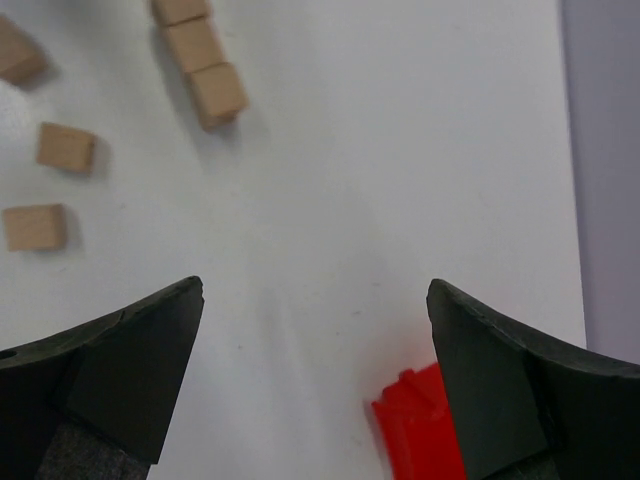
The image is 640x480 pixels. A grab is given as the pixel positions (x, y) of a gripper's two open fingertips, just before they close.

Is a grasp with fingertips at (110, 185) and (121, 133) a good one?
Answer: No

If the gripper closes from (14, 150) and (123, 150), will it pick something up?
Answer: Yes

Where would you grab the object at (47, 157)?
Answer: [[29, 141], [109, 157]]

